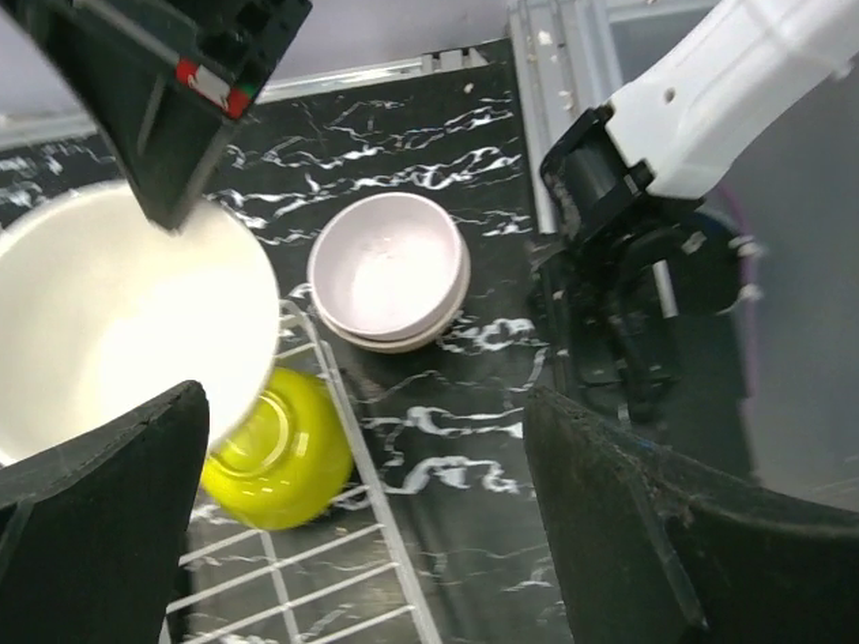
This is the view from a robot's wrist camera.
Looking at this frame, how far are the fingertips from the white bowl @ (390, 252)? 322 millimetres
Could you work out how far sideways the hand must move to line up with the yellow bowl @ (277, 470)? Left by 57 millimetres
How far should I advance the hand so its fingertips are level with the yellow bowl @ (277, 470)? 79 millimetres
